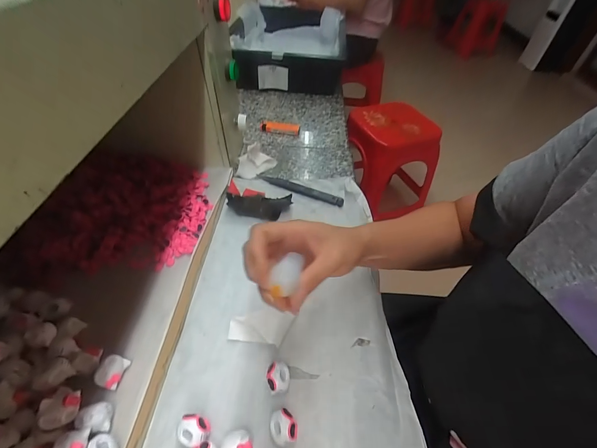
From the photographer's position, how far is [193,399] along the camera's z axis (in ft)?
0.857

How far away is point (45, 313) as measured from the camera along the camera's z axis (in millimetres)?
287

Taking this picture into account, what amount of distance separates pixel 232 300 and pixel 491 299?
9.94 inches

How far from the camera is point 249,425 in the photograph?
25.3cm

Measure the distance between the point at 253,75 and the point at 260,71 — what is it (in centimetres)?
2.5

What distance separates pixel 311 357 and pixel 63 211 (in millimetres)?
339

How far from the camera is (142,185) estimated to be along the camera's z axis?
0.402 m

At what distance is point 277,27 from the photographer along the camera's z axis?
969 millimetres

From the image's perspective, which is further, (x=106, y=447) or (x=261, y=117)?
(x=261, y=117)

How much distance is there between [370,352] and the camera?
29.9cm

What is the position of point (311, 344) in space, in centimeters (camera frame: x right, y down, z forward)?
(1.3, 12.4, 29.5)

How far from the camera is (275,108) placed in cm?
65.9

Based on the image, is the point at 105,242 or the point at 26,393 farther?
the point at 105,242

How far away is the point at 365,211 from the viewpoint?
1.411 feet

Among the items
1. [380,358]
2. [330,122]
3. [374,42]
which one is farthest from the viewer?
[374,42]

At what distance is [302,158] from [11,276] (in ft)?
1.391

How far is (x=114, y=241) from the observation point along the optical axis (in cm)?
35.2

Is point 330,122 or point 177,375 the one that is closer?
point 177,375

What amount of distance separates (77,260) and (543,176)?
1.589ft

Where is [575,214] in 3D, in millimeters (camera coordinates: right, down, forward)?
(195, -7, 202)

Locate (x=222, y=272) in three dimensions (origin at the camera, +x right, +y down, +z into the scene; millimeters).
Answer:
(-93, 60, 351)

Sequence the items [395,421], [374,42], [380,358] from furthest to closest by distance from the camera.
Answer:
[374,42] > [380,358] > [395,421]

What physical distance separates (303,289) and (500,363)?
0.159 metres
